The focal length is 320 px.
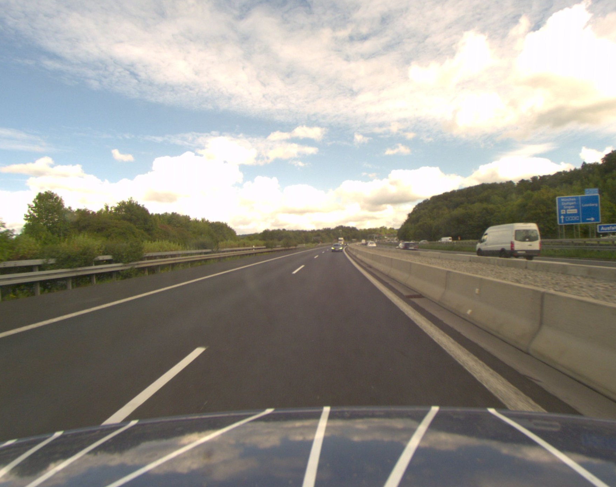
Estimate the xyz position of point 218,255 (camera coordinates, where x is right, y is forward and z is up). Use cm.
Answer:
(-771, 2860, -107)

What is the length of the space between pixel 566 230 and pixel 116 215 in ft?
223

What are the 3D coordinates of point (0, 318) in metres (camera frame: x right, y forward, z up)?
(-7.28, 8.12, -1.81)

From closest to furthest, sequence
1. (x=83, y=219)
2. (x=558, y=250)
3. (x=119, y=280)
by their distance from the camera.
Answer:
(x=119, y=280) → (x=558, y=250) → (x=83, y=219)

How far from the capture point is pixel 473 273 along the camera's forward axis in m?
8.82

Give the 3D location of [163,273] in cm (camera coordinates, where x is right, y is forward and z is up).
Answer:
(-836, 1930, -176)

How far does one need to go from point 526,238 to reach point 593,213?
3811cm

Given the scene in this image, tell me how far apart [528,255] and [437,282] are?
14.3 meters

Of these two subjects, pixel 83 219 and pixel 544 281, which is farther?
pixel 83 219

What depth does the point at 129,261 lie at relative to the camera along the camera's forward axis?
16142mm

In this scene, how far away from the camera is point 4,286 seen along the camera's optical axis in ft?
34.2

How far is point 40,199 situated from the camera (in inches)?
2045

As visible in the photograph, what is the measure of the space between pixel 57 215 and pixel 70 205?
470cm

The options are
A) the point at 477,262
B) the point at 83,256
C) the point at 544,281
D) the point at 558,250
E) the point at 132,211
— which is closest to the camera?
the point at 544,281

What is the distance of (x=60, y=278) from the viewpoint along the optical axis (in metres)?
12.4

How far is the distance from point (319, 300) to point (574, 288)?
19.4ft

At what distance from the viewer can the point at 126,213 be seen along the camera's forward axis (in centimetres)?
5846

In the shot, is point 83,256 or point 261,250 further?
point 261,250

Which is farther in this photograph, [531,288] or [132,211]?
[132,211]

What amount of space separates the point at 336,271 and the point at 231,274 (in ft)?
19.0

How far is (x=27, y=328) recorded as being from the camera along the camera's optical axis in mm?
7123

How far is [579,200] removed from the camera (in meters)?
44.6

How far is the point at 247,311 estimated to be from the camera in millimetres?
8040
